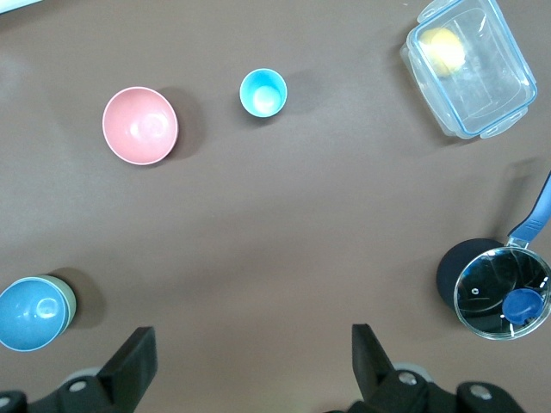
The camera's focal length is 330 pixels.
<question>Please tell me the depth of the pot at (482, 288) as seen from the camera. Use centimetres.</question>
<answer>57.6 centimetres</answer>
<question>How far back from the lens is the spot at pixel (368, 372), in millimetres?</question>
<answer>122 millimetres</answer>
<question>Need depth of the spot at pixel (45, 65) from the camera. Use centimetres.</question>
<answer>62.5 centimetres</answer>
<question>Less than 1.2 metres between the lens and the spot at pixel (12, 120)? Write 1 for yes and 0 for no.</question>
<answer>1</answer>
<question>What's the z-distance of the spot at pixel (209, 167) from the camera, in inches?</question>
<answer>25.3 inches</answer>
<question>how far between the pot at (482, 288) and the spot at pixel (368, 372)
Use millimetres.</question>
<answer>564 millimetres</answer>
